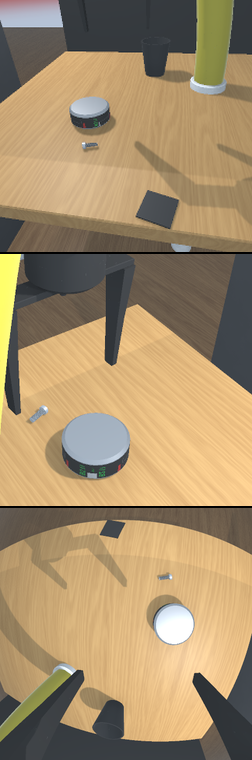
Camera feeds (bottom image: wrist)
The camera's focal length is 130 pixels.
**what is distance of the bolt at (x=166, y=577) to the camera
Roughly is fine. Use a full sentence.**
The z-distance from the camera to the bolt at (x=166, y=577) is 24 cm.

**In this image, which is closer: the tile at (x=112, y=529) or the cup at (x=111, y=717)? Use a full sentence.**
For the tile at (x=112, y=529) versus the cup at (x=111, y=717), closer to the camera is the tile.

**depth of the can at (x=173, y=623)
Roughly is fine. Use a full sentence.**
The camera depth at the can at (x=173, y=623) is 24 cm.

